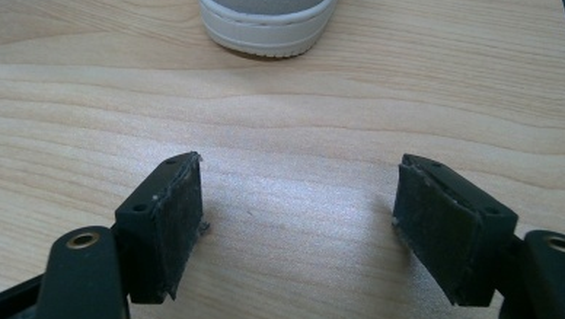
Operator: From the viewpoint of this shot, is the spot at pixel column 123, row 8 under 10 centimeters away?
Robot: no
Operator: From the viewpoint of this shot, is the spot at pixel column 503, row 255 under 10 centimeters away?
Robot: yes
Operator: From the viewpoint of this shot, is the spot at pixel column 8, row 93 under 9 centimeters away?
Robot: no
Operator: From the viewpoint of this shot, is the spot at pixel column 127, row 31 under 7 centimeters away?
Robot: no
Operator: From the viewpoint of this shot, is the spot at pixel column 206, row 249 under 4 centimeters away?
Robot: no
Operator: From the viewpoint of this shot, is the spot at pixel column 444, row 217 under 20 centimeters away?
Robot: yes
